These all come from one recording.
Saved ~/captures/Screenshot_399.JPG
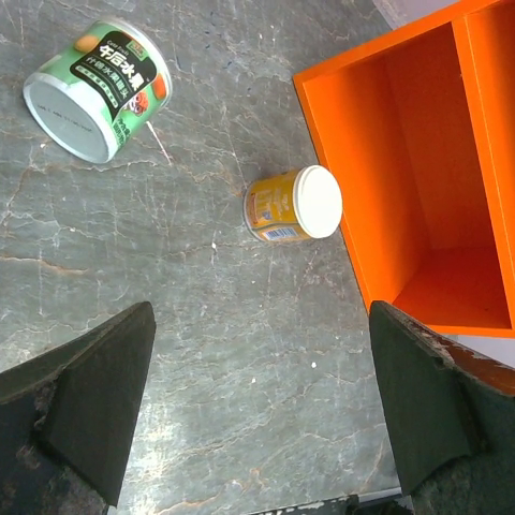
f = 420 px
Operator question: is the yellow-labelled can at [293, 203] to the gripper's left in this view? No.
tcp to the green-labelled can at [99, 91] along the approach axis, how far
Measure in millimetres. 149 mm.
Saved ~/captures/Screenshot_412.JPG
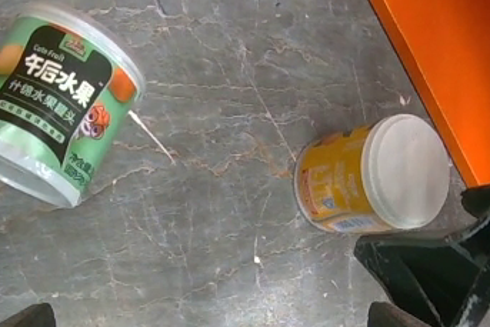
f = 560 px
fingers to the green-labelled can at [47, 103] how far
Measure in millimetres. 127 mm.
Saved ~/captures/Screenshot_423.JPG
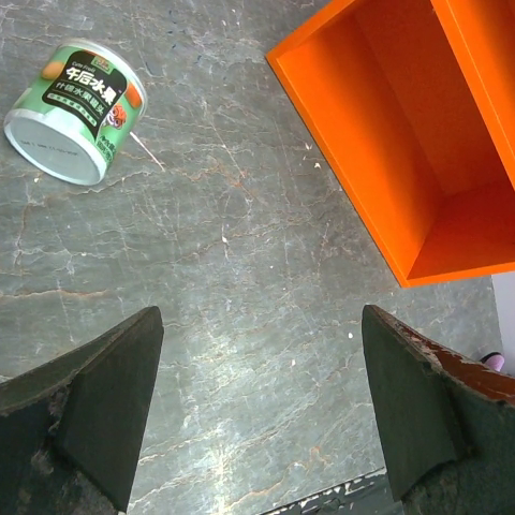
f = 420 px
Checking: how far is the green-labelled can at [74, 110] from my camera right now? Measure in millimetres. 244 mm.
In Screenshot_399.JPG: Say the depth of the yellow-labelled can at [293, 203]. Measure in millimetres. 367 mm.
